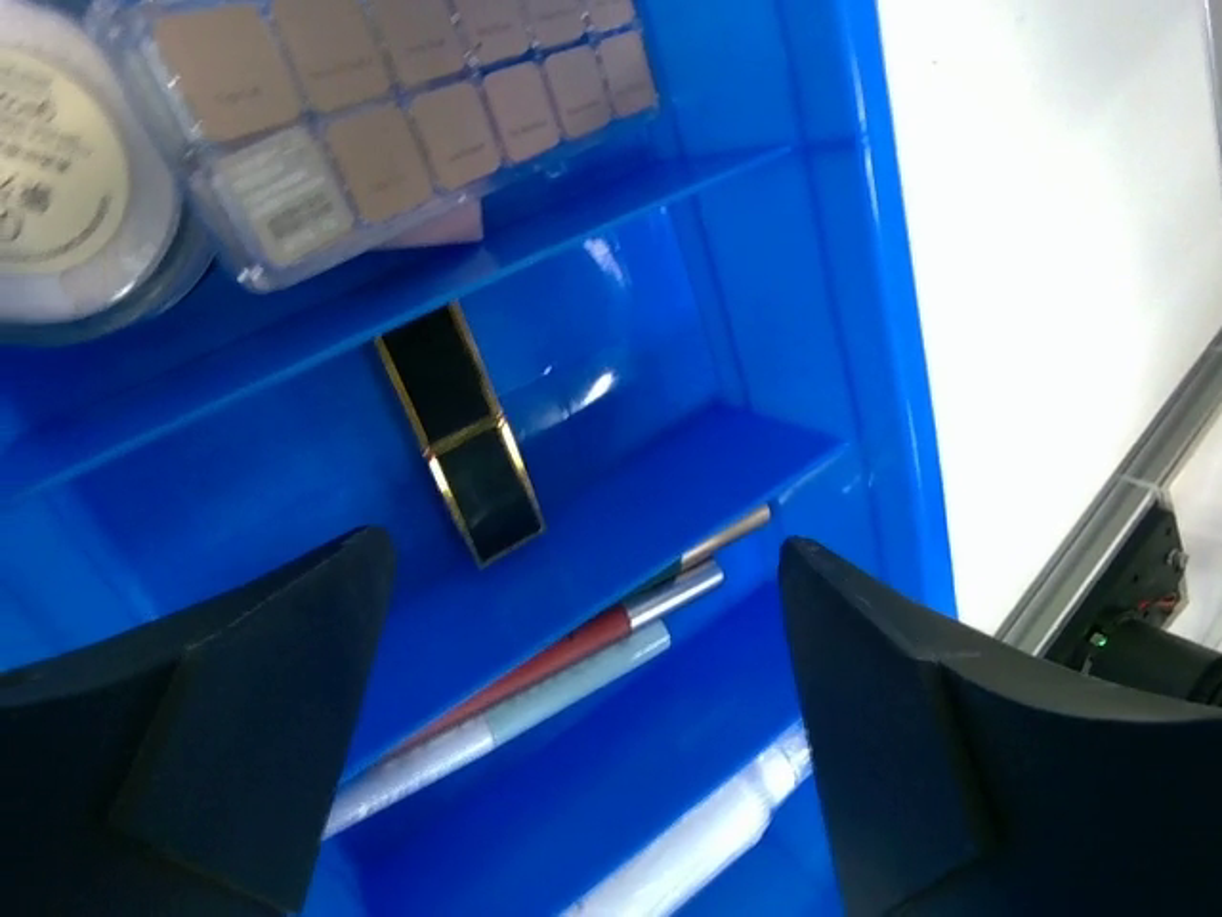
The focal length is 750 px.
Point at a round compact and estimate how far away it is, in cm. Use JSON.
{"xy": [104, 249], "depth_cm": 13.3}
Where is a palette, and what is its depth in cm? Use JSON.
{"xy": [329, 125], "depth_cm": 13.6}
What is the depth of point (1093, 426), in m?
0.404
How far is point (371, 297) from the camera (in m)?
0.169
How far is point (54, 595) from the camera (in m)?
0.146
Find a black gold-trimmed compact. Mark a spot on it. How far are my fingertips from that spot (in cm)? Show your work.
Where the fingertips would meet: at (580, 549), depth ≈ 14.9 cm
Black gold-trimmed compact: at (430, 354), depth ≈ 18.2 cm
Forward = object depth - fingertip depth = 18.2 - 14.9 = 3.3 cm
Right of the fingertips ≈ -3.8 cm
Down from the fingertips ≈ -4.4 cm
Straight-line distance = √(forward² + right² + down²) = √(3.3² + (-3.8)² + (-4.4)²) = 6.7 cm
